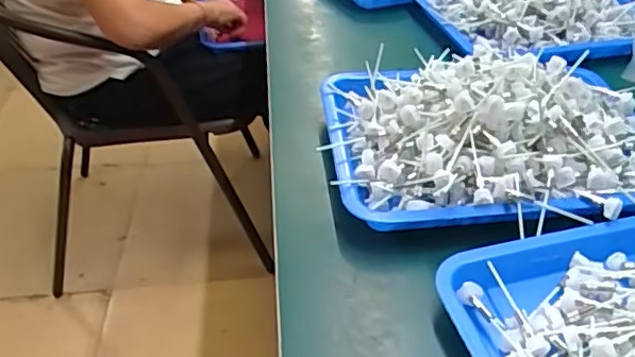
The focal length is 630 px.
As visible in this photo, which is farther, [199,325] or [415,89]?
[199,325]

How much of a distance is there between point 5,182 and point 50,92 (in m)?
0.77

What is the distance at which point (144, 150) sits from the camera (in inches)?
75.83

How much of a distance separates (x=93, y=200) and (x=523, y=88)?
5.379 ft

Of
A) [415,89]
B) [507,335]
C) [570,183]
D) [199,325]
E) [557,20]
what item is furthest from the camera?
[199,325]

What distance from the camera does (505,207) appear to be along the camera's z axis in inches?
20.42

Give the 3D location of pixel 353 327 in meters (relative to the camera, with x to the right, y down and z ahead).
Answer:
(0.028, 0.110, 0.461)

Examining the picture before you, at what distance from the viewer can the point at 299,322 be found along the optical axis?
0.47 m

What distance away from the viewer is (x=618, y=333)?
408 mm

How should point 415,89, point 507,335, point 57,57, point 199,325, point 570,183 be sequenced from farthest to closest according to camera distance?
point 199,325
point 57,57
point 415,89
point 570,183
point 507,335

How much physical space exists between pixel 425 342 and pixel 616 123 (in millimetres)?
288

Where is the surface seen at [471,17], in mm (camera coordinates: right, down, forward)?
(223, -232, 884)

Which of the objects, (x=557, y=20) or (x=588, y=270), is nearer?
(x=588, y=270)

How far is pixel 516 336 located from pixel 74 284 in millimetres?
1383

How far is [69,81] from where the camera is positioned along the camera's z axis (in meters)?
1.32

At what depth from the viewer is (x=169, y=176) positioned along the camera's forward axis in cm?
196.6

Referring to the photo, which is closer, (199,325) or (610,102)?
(610,102)

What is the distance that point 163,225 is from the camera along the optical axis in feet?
5.71

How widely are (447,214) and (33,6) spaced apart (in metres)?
1.00

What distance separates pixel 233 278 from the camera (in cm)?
157.6

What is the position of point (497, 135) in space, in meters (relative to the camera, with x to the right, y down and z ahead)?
(0.171, -0.041, 0.578)

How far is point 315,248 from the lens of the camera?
1.766 ft

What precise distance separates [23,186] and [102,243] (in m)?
0.37
